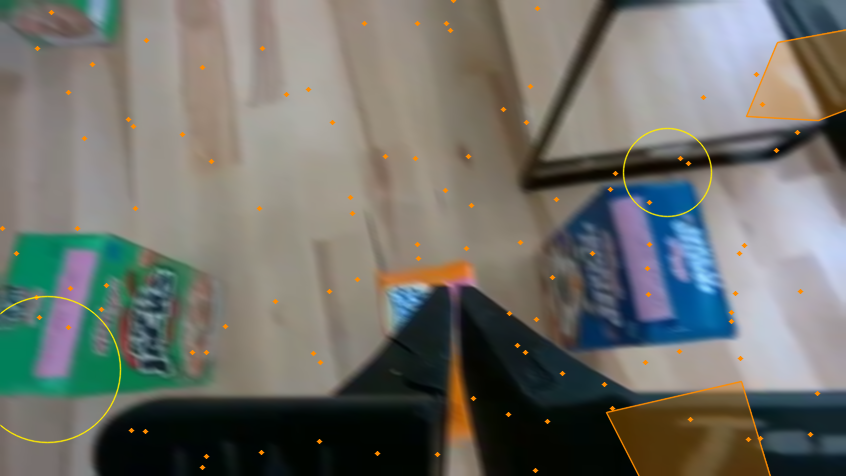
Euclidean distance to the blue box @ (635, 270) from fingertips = 11.1 centimeters
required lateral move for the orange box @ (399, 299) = left
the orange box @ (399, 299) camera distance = 18.5 centimeters
